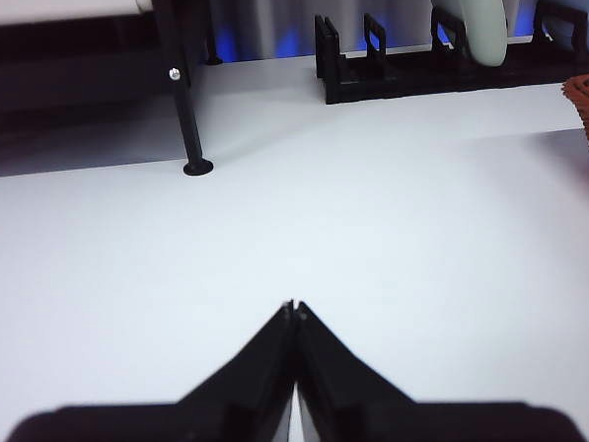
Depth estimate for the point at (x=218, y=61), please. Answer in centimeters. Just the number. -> 74.6
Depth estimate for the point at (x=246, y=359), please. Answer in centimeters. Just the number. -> 9.4
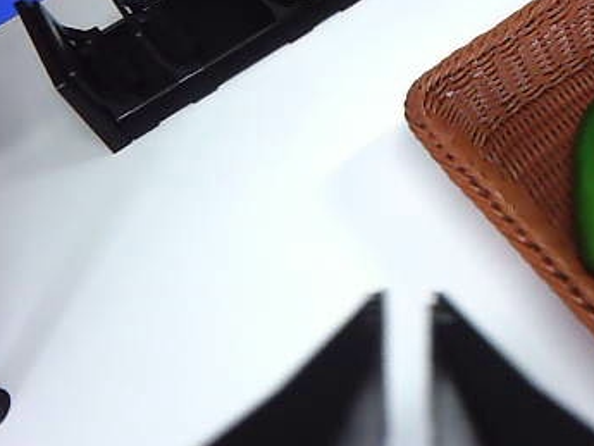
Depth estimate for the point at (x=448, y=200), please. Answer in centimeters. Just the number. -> 51.7
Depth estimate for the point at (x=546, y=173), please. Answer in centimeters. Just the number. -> 48.4
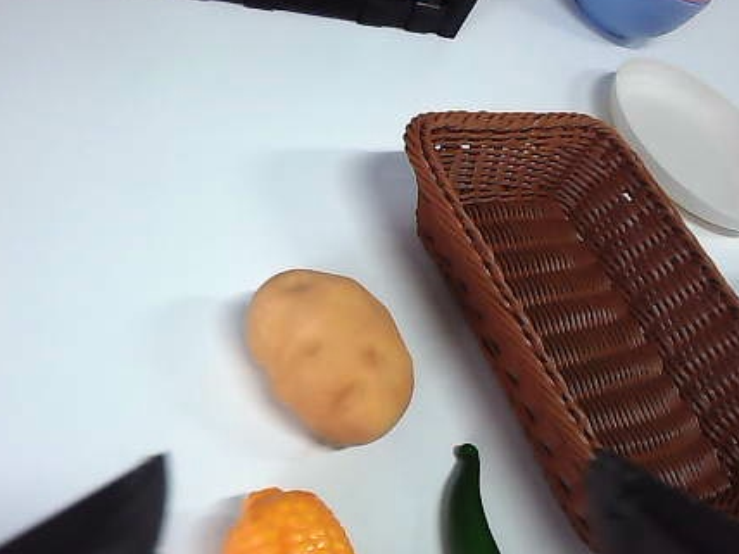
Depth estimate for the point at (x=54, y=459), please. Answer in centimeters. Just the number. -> 32.7
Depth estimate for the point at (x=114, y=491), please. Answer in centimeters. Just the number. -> 11.2
